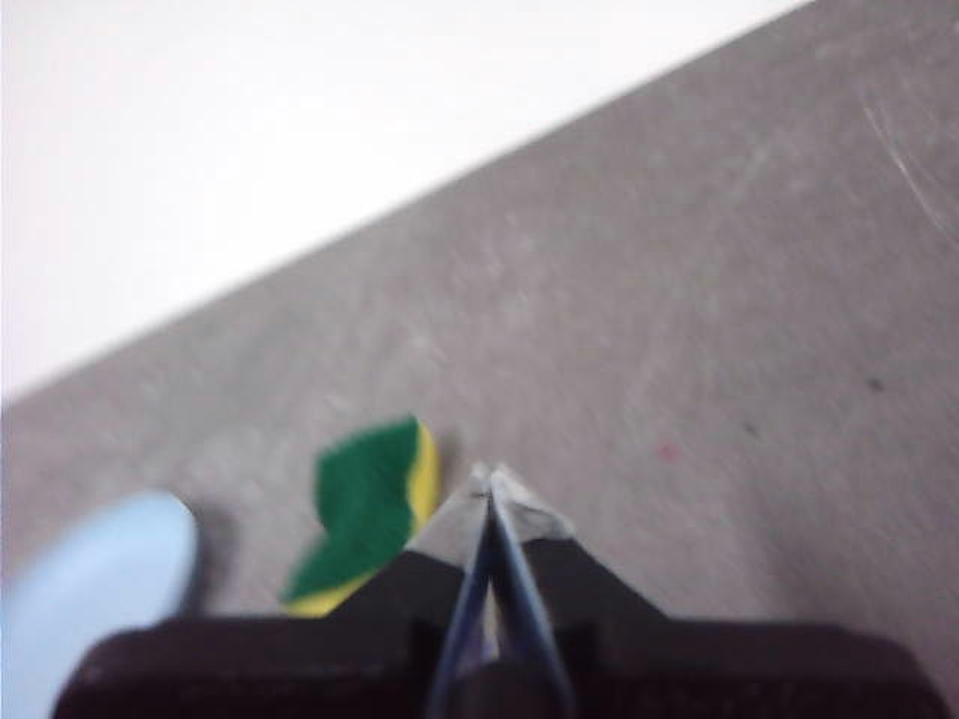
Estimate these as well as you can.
The remaining forward travel before the fingers are even with the sponge at column 378, row 480 is 180 millimetres.
Centering the tool tip on the sponge at column 378, row 480 calls for a sideways translation of 56 millimetres to the left.
